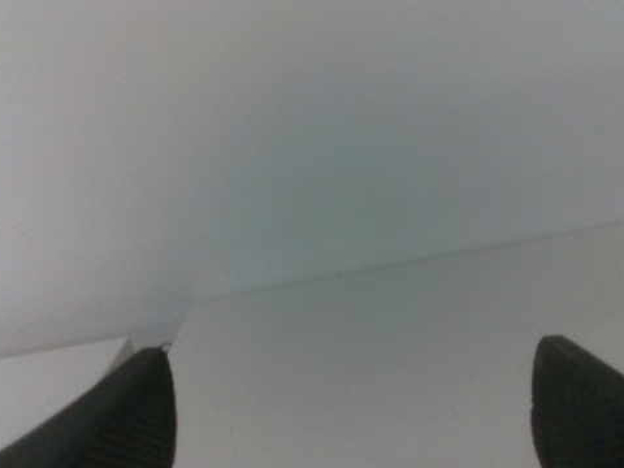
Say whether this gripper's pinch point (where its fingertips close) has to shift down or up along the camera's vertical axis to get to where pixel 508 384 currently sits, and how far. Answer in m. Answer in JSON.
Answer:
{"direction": "down", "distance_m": 0.078}

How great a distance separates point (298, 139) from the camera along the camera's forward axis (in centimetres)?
60.1

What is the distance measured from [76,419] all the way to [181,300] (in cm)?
59.4

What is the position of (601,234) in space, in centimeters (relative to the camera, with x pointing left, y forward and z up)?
(-29.7, 59.3, -0.1)

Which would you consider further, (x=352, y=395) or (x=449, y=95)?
(x=449, y=95)

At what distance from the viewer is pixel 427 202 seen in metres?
0.617

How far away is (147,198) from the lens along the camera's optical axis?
0.631 m

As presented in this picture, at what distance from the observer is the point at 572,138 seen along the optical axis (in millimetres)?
589

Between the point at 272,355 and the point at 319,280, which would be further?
the point at 319,280

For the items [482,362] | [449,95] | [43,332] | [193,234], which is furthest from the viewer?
[43,332]

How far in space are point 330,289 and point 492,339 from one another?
19.8 cm

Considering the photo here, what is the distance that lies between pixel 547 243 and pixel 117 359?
450mm

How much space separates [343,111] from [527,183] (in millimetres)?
206

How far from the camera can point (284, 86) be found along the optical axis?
0.583 metres

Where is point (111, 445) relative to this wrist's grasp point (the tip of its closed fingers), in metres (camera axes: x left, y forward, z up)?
(0.040, -0.027, -0.003)

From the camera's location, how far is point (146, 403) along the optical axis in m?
0.104

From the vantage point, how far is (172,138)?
607 millimetres

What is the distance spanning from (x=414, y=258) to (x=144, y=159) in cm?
30.3

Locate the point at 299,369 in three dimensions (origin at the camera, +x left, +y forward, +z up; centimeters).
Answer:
(1.0, 49.4, -11.4)

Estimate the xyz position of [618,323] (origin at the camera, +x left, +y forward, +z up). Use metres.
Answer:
(-0.239, 0.449, -0.069)

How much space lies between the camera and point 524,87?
573 mm

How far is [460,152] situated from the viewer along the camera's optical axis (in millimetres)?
598

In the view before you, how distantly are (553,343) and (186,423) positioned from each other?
0.402 metres

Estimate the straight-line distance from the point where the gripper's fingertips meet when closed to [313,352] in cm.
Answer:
40.1

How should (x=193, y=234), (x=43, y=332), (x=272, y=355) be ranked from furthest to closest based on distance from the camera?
(x=43, y=332) > (x=193, y=234) > (x=272, y=355)

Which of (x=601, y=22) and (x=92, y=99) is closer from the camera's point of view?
(x=601, y=22)

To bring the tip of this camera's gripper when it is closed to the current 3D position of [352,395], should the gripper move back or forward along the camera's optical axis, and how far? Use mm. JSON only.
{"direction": "forward", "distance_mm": 326}
